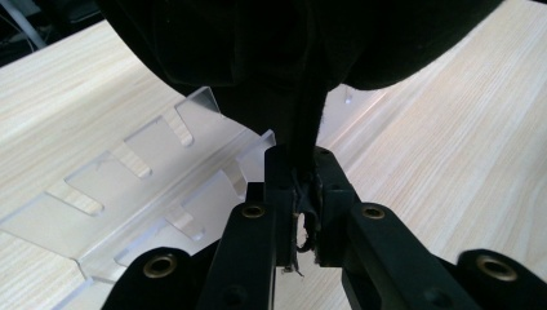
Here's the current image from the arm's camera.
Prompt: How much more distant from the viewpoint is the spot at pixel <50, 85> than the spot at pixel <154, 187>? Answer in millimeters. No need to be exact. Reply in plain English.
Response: The spot at pixel <50, 85> sits 106 millimetres further back.

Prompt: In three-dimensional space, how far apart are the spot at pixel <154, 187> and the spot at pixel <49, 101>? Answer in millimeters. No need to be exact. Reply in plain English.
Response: Straight line: 198 millimetres.

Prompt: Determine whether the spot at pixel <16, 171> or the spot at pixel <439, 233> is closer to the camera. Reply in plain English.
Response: I'd say the spot at pixel <439, 233>.

